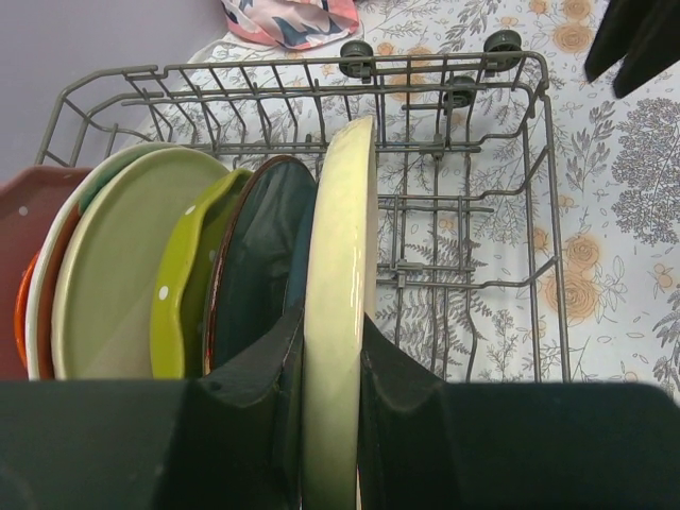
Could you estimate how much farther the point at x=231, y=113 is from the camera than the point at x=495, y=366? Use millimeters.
119 millimeters
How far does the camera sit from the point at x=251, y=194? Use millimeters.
207 millimeters
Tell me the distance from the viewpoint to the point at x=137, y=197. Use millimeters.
233 millimeters
